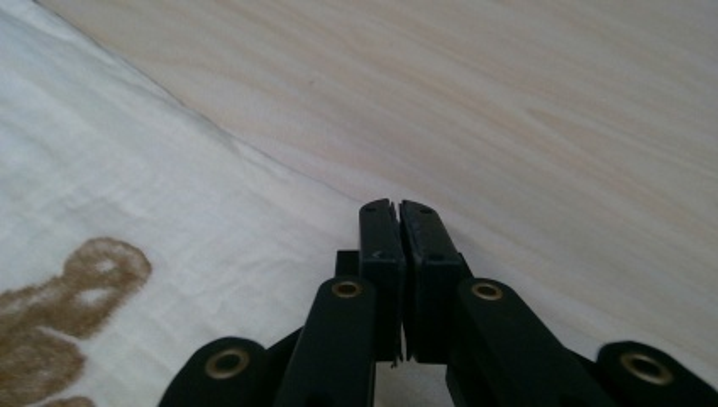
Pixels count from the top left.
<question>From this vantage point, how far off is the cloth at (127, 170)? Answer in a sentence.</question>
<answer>The distance between the lens and the cloth at (127, 170) is 5.1 in.</answer>
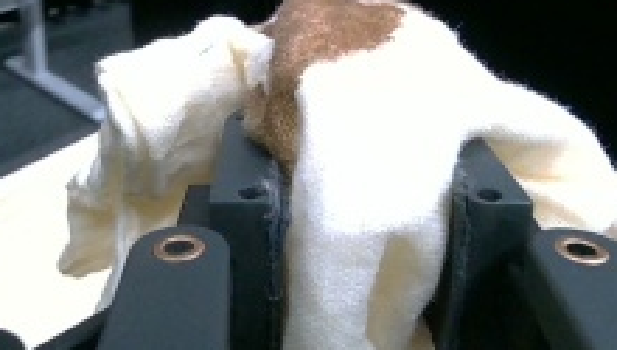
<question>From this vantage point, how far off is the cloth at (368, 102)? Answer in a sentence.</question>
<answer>The distance between the lens and the cloth at (368, 102) is 3.3 in.</answer>
